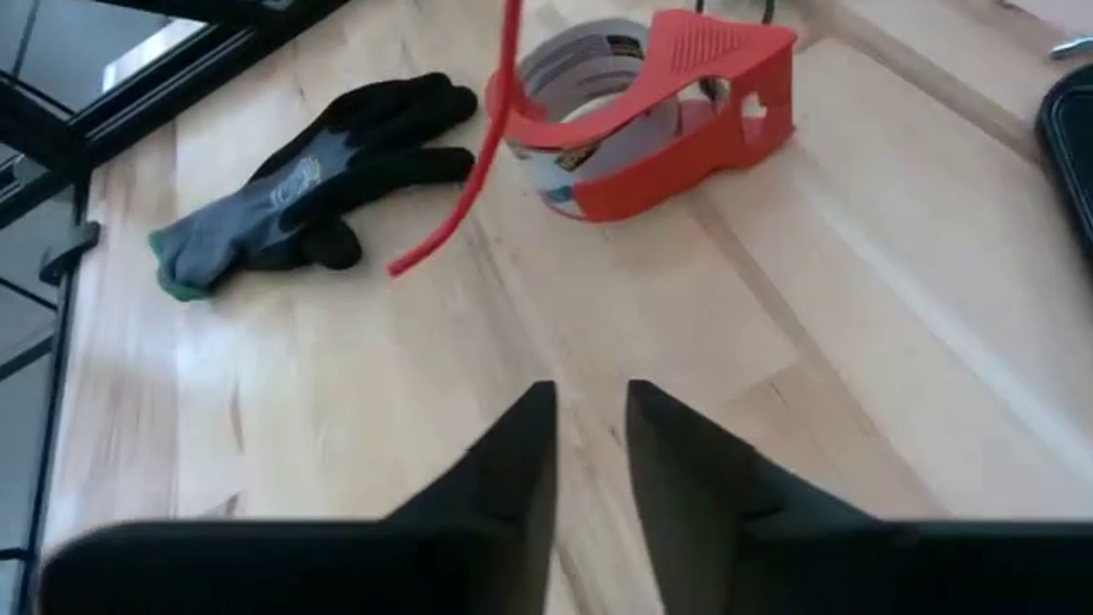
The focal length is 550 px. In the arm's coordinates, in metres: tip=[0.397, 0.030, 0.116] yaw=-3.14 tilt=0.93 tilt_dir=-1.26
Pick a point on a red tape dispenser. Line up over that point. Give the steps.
Red tape dispenser: pixel (660, 113)
Spot straight below the gripper: (694, 497)
Gap right in the picture ≈ 0.012 m, ignoring height (the point only appears left of the landing spot because of the viewpoint)
Gap up in the picture ≈ 0.144 m
Picture right, in the arm's axes = (cos(yaw), sin(yaw)) = (cos(-3.14), sin(-3.14)) = (-1.000, -0.002)
Picture up, in the arm's axes = (-sin(yaw), cos(yaw)) = (0.002, -1.000)
Move = gap right · picture right + gap up · picture up = 0.012 · (-1.000, -0.002) + 0.144 · (0.002, -1.000) = (-0.012, -0.144) m
Target = tip + move = (0.397, 0.030) + (-0.012, -0.144) = (0.385, -0.114) m
Distance to move = √((-0.012)² + (-0.144)²) = 0.144 m
Lined up before the move (within 0.02 m)? 0.144 ≥ 0.02, so no
